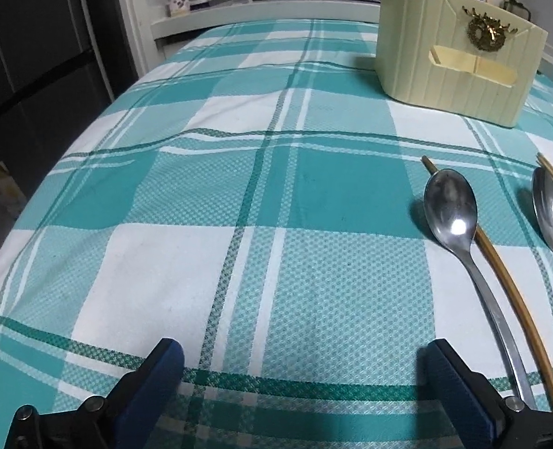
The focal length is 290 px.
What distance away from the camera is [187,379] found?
0.332 feet

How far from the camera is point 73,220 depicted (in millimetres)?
173

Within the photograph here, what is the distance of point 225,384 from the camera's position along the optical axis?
9.9cm

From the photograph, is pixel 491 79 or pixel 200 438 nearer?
pixel 200 438

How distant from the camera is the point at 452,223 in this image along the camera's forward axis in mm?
127

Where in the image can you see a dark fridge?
[14, 68]

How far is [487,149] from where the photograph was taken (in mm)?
191

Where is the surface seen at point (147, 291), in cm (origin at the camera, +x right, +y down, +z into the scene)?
(-6.5, 3.1, 13.1)

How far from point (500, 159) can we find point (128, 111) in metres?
0.38

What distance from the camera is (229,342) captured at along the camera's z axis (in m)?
0.11

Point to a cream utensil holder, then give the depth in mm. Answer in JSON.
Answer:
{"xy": [454, 62], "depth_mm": 195}

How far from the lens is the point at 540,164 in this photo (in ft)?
0.60

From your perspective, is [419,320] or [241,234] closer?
[419,320]

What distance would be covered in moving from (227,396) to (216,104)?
248 millimetres

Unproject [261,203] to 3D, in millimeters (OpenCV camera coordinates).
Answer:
(-8, -12, 162)

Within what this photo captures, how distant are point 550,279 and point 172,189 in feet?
0.79

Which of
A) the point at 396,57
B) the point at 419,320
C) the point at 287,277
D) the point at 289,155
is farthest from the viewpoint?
the point at 396,57

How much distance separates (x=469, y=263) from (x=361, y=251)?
59 mm

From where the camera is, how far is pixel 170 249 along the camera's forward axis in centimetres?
14.6
